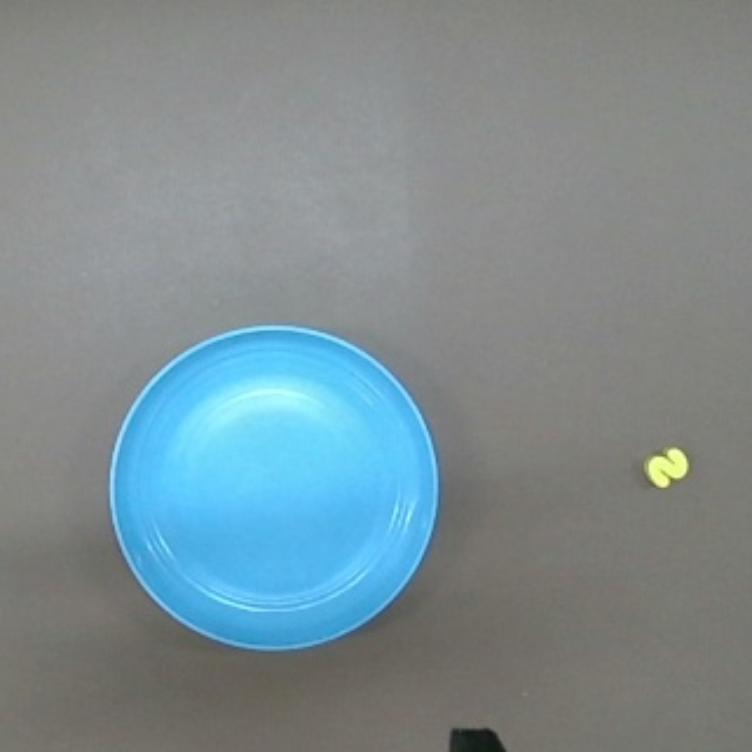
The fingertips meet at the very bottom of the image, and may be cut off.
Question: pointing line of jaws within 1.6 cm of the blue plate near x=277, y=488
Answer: No

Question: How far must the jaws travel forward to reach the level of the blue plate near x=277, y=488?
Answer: About 40.1 cm

